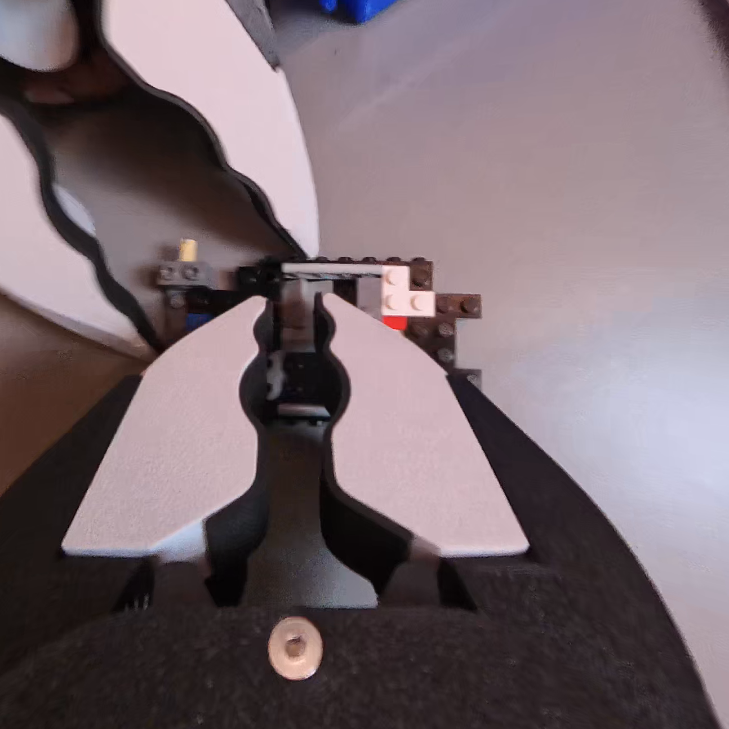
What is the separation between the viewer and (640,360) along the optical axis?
0.165 m

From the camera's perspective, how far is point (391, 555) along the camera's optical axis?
0.235 ft

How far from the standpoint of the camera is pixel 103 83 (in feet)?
0.425

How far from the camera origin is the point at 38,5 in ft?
0.302

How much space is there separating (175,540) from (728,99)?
0.218m

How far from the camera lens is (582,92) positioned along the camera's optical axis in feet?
0.544

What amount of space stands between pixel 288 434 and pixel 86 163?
0.403ft

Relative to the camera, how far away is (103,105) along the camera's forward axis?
148 mm

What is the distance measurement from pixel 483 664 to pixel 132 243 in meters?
0.154

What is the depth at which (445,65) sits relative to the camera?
0.529 feet

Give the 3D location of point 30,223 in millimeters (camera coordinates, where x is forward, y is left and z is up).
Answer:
(99, 84, 35)

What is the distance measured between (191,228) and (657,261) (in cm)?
15.9

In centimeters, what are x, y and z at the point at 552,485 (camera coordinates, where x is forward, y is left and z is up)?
(8.0, -2.9, -1.9)

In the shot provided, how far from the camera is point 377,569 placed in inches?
2.97

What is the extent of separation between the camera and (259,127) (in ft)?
0.359

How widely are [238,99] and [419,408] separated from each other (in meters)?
0.085

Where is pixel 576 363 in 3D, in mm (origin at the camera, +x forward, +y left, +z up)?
(163, -67, 2)
